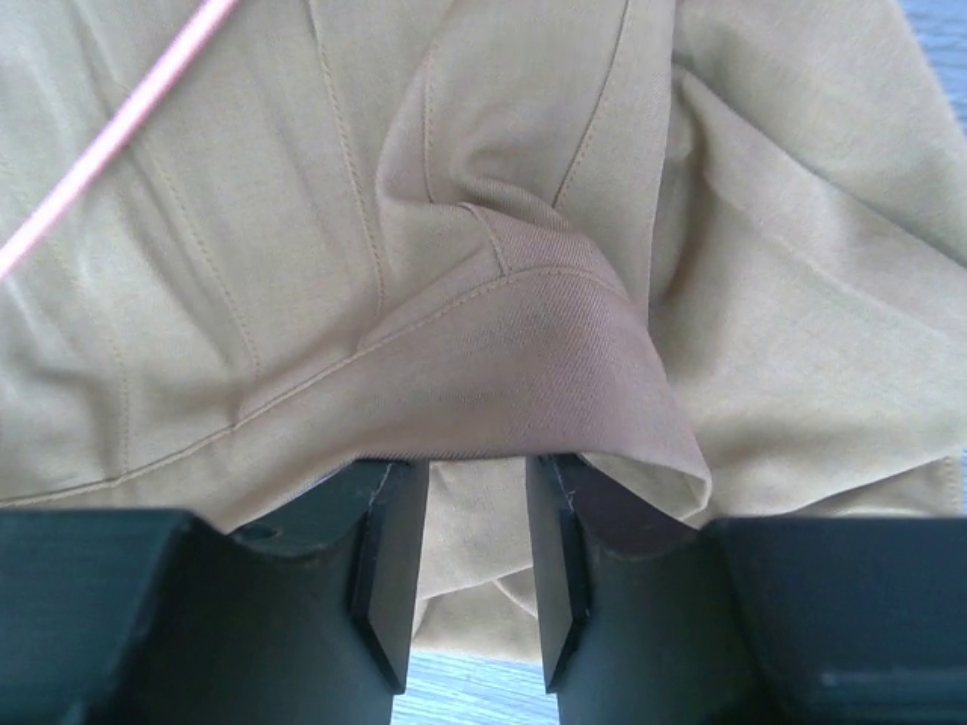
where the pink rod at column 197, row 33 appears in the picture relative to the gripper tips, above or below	above
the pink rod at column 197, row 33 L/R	left
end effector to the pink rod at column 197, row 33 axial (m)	0.067
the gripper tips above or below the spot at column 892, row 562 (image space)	above
